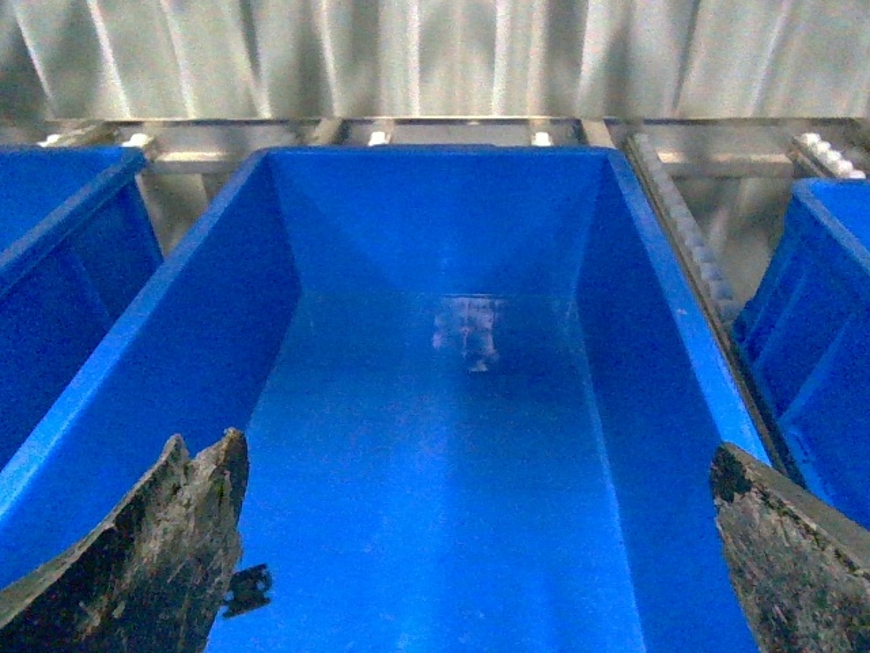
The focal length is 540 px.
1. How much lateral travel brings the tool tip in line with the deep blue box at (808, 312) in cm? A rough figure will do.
right by 28
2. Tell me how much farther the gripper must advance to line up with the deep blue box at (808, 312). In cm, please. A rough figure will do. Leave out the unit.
29
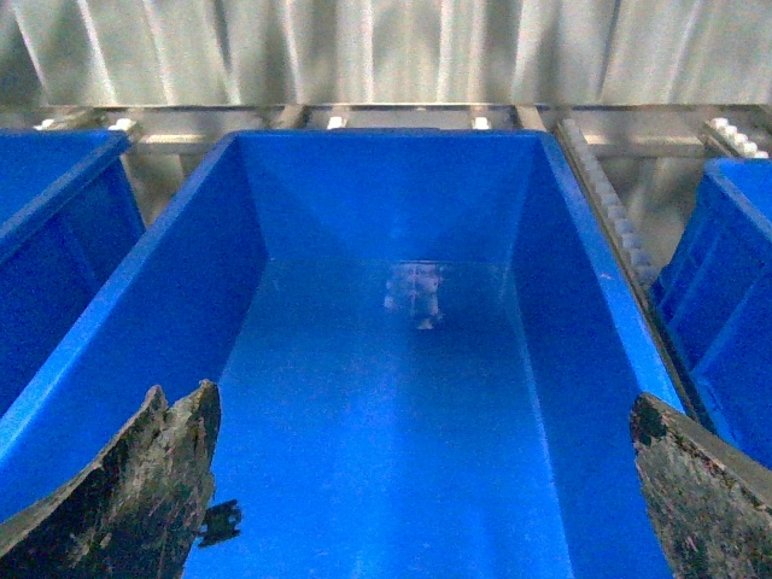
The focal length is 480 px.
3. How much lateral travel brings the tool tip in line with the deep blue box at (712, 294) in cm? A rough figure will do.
right by 28
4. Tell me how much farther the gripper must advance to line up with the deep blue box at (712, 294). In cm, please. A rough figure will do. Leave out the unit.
29
